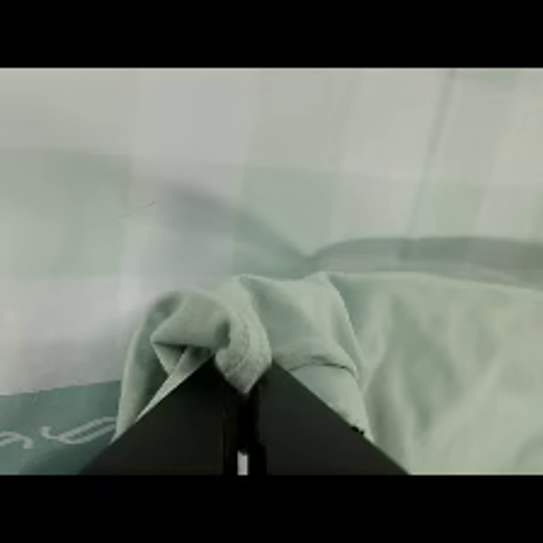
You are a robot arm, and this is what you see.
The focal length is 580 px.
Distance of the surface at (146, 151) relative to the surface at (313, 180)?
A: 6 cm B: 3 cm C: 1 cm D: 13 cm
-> A: 6 cm
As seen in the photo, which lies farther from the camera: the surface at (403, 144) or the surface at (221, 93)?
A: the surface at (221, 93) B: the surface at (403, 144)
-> B: the surface at (403, 144)
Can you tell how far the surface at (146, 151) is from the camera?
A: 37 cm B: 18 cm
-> B: 18 cm
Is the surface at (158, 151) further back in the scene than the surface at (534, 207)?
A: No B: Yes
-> A: No
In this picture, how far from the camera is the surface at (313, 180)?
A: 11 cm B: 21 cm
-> B: 21 cm
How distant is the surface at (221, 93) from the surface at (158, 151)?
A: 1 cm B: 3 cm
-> B: 3 cm
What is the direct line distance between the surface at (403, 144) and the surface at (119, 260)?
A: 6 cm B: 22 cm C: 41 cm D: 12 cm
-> D: 12 cm
